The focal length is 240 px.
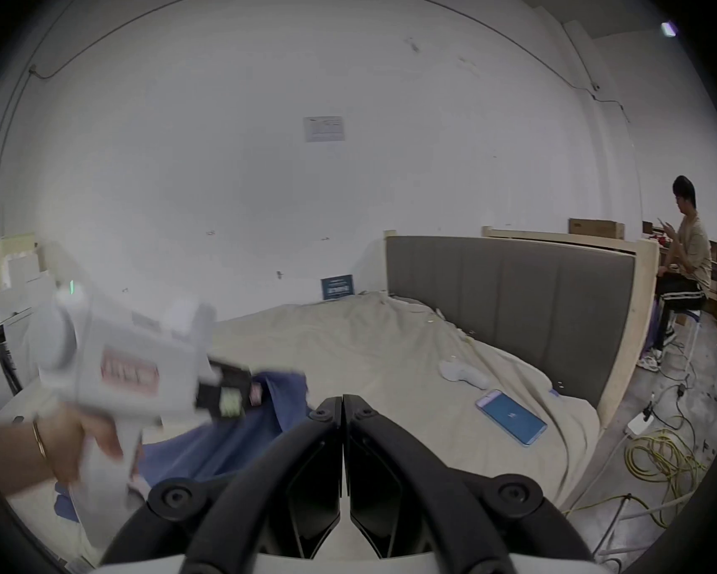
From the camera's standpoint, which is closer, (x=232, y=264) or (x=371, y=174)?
(x=232, y=264)

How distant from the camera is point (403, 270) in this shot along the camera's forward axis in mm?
1083

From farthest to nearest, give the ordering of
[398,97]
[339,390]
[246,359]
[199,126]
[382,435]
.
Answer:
[398,97], [199,126], [246,359], [339,390], [382,435]

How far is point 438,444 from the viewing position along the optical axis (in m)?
0.340

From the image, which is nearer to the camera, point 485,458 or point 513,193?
point 485,458

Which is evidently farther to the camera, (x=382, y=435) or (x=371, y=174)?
(x=371, y=174)

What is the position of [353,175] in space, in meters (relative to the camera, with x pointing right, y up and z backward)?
(-0.024, 0.633, -1.256)

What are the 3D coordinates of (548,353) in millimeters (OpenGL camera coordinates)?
(406, -136, -388)

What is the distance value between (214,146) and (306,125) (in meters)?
0.523

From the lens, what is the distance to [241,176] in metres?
1.080

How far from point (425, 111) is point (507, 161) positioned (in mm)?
841

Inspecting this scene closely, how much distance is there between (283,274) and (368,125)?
3.325ft

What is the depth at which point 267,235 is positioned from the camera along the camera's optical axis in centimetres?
118.7

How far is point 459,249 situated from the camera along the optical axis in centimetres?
68.4

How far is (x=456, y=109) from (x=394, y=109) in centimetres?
53.6

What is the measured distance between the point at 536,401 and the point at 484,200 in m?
1.587

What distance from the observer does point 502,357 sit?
493 mm

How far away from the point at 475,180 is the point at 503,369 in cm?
151.1

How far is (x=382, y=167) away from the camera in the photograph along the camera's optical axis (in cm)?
129.4

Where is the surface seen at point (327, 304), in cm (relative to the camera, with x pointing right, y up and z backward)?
(-15.2, -8.7, -117.6)

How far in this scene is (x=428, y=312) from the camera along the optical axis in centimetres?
83.4

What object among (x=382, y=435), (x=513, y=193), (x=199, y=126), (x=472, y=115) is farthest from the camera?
(x=513, y=193)

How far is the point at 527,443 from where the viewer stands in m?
0.286
